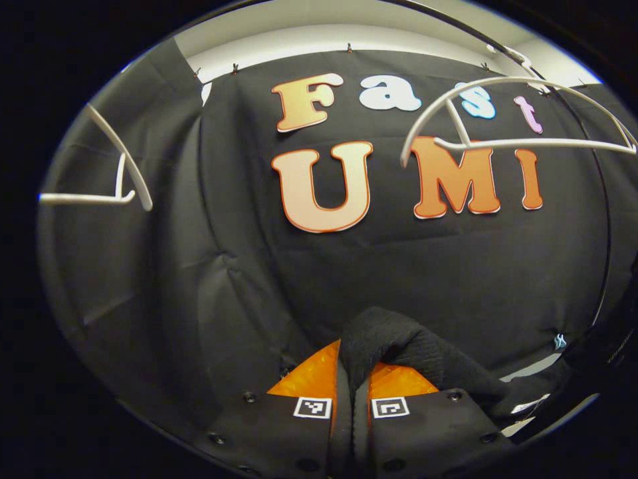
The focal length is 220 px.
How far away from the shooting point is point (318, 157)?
2.149 feet

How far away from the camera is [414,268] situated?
66.0cm

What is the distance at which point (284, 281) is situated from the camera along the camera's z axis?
2.546 feet

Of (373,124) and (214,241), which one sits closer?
(373,124)

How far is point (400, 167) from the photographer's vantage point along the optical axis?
61.8cm

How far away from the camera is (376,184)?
63.7 centimetres

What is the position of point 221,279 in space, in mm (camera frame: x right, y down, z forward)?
(-352, 156, 693)

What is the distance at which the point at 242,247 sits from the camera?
74.6cm

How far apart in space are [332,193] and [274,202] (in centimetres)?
20.5

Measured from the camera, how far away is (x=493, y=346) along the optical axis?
2.001ft

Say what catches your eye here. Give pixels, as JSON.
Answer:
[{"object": "black knit garment", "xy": [417, 349]}, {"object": "hanger", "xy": [121, 177]}]

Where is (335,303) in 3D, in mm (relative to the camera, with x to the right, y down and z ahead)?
(56, 258, 730)

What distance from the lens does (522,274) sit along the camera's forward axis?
57.5 centimetres

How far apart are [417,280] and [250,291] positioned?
0.607 meters

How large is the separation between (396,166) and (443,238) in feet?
1.042

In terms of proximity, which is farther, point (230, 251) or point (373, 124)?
point (230, 251)

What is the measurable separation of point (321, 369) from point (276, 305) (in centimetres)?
76.5
